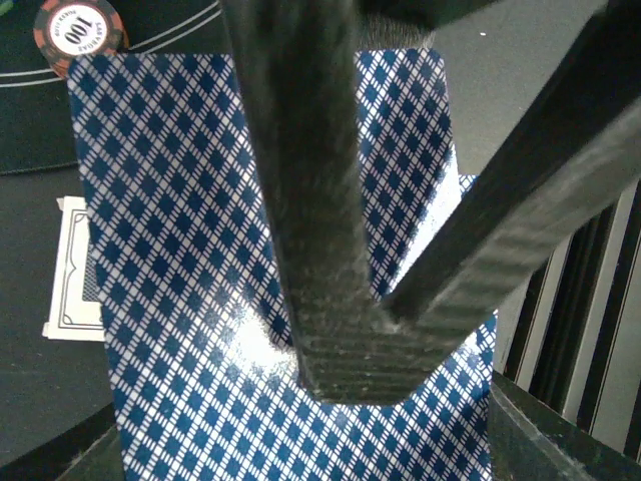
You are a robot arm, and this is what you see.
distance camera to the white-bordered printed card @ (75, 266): 175 mm.
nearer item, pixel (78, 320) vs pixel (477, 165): Pixel (78, 320).
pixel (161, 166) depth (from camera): 69 mm.
